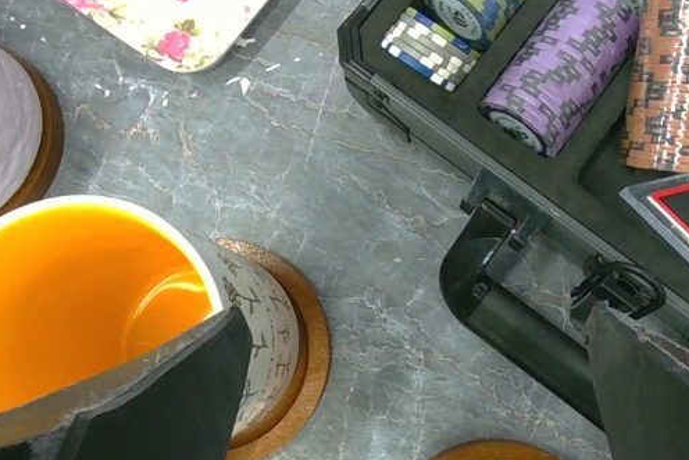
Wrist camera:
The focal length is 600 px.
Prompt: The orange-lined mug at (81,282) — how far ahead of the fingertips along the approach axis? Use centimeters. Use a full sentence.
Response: In the pointing direction, the distance still to close between the jaws and the orange-lined mug at (81,282) is 5.3 centimeters.

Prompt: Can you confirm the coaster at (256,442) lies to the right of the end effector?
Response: no

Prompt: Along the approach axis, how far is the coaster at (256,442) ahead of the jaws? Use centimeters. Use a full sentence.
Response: Depth-wise, along the approach, the coaster at (256,442) lies in front of the fingers by 2.5 centimeters.

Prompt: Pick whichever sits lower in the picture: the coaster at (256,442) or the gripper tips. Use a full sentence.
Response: The coaster at (256,442) is lower in the picture.

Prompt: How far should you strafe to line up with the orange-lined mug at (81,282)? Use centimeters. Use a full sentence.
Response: The side offset from the fingertips to the orange-lined mug at (81,282) works out to 12.8 centimeters to the left.

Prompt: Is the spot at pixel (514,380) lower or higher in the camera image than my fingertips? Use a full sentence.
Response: The spot at pixel (514,380) is lower in the camera image.

